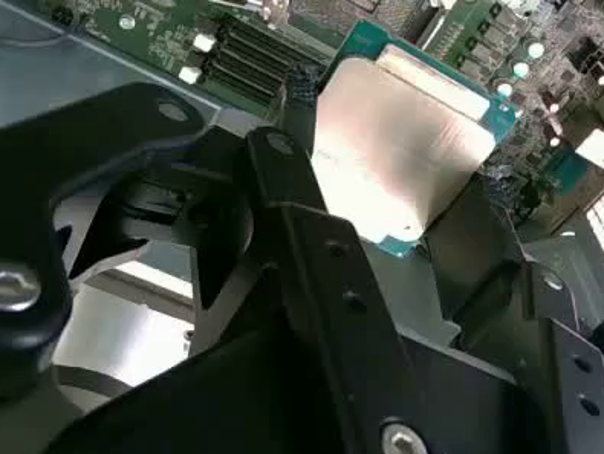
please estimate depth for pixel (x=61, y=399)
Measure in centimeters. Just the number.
6.8
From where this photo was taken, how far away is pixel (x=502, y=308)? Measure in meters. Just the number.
0.117
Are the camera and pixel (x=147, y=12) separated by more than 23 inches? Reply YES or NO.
NO
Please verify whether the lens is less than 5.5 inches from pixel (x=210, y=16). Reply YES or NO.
NO
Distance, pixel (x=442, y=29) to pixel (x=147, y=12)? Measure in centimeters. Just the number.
15.3
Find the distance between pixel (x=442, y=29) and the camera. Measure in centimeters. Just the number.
30.5
